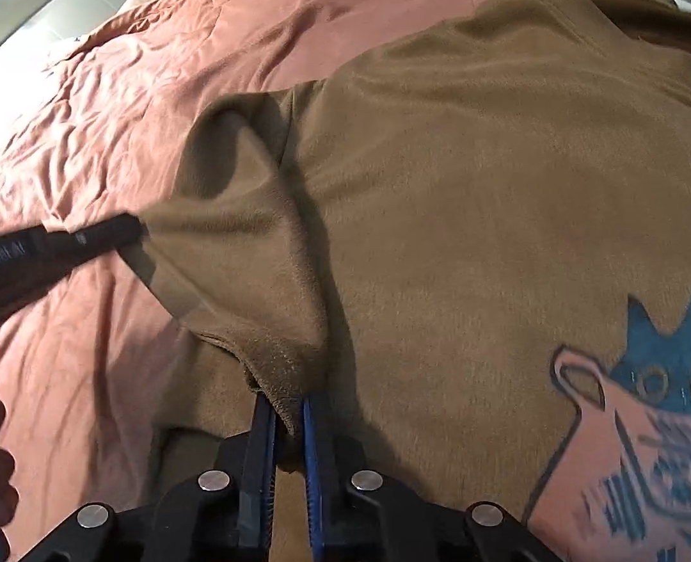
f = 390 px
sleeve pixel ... (242, 230)
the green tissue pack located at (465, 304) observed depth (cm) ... Not in the image
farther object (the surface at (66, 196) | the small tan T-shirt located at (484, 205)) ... surface at (66, 196)
